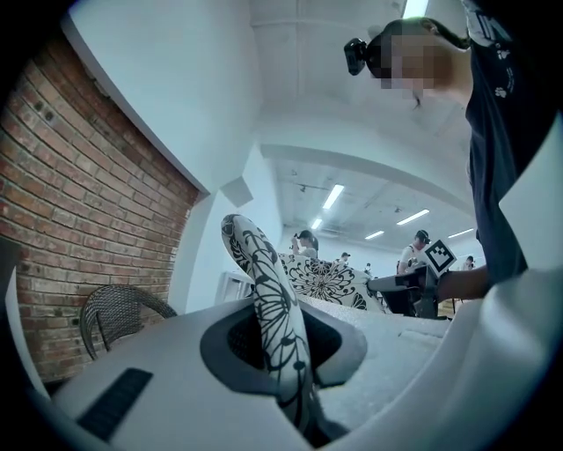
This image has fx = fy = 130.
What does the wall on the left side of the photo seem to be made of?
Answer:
The wall on the left seems to be made of brick.
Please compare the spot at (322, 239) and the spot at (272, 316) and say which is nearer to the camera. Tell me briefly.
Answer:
The spot at (272, 316), by the look of it.
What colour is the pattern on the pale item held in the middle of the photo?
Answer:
The pattern is black.
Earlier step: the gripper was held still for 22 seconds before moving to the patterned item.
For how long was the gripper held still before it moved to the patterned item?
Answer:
The gripper was held still for 22 seconds.
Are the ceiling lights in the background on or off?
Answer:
Switched on
